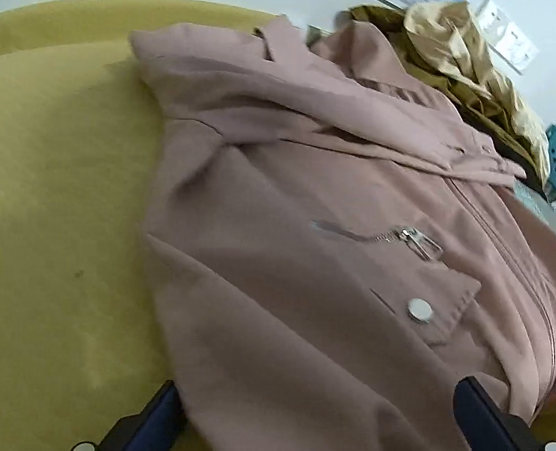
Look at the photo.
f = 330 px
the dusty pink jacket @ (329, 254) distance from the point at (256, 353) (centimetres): 5.6
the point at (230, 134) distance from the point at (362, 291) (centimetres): 13.7
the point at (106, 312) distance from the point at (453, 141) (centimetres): 37.3
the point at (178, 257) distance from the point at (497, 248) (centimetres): 24.9
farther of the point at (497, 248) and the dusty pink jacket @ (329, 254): point at (497, 248)
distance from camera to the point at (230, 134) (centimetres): 21.2
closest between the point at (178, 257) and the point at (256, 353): point at (256, 353)
